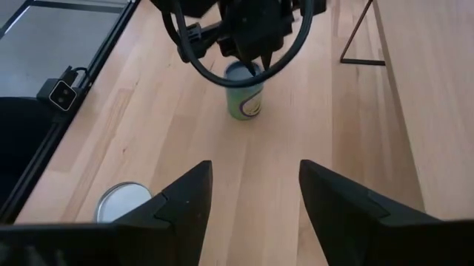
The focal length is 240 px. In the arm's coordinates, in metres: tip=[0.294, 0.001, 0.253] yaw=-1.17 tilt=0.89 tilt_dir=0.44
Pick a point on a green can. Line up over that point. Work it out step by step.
Green can: pixel (244, 97)
Where the gripper would land: (252, 238)
Error right in the picture ≈ -0.008 m
Error up in the picture ≈ 0.191 m
Picture right, in the arm's axes = (cos(yaw), sin(yaw)) = (cos(-1.17), sin(-1.17)) = (0.390, -0.921)
Picture up, in the arm's axes = (-sin(yaw), cos(yaw)) = (0.921, 0.390)
Move = error right × picture right + error up × picture up = -0.008 × (0.390, -0.921) + 0.191 × (0.921, 0.390) = (0.173, 0.082) m
Target = tip + move = (0.294, 0.001) + (0.173, 0.082) = (0.467, 0.083) m
Distance to move = √(0.173² + 0.082²) = 0.191 m
Lined up already (within 0.02 m)? 0.191 ≥ 0.02, so no
